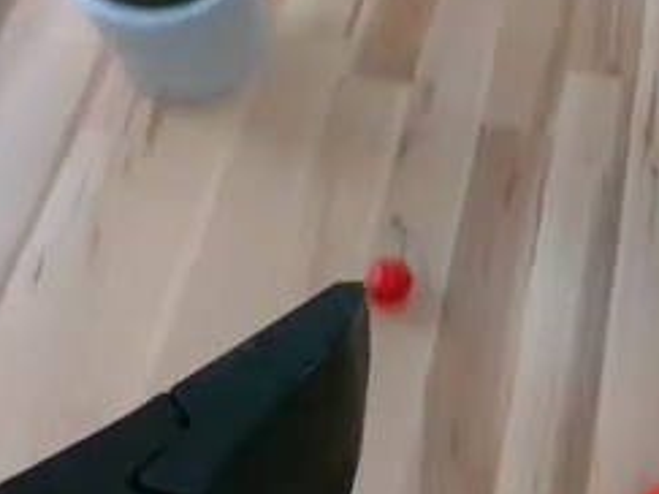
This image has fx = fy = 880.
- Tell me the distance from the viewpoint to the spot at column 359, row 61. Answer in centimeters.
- about 53.4 centimeters
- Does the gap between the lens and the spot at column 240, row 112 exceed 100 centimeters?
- no
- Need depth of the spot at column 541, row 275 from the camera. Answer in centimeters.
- about 46.7 centimeters
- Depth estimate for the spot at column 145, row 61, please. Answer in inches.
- about 19.7 inches
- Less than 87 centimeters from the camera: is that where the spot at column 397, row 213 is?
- yes
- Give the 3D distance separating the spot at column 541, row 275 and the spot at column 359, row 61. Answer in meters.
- about 0.174 meters
